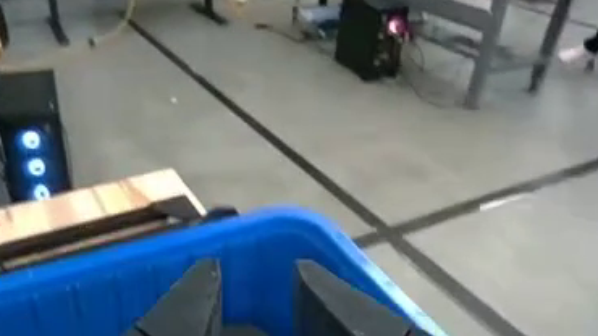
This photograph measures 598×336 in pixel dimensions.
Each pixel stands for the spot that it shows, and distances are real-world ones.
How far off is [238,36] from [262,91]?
1.362 m

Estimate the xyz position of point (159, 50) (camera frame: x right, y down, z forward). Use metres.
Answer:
(-1.197, -1.000, 4.401)

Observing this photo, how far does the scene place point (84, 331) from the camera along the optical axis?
391 millimetres

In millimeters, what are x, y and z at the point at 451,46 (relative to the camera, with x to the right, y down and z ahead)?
(1011, -822, 3782)

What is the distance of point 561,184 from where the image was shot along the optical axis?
2.856 meters

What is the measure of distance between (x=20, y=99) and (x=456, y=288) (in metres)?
1.876

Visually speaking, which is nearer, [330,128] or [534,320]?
[534,320]

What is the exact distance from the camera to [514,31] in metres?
4.465

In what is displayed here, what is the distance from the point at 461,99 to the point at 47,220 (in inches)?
136.70

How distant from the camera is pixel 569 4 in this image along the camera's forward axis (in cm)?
366.1

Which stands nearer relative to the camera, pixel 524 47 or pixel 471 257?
pixel 471 257

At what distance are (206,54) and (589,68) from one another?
3.065 meters

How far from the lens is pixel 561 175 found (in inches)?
115.84

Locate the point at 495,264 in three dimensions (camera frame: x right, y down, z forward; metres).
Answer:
(0.774, 0.388, 2.224)

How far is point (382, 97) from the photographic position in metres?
3.769

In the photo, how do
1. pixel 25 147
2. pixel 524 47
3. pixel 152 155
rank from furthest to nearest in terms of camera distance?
1. pixel 524 47
2. pixel 152 155
3. pixel 25 147

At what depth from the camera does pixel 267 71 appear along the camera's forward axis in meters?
4.134

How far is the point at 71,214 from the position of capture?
2.412 feet

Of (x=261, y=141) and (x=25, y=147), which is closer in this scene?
(x=25, y=147)

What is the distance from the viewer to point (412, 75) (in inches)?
164.42

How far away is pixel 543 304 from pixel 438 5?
2.192 m

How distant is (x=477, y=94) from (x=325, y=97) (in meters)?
0.958

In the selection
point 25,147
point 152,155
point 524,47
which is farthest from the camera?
point 524,47
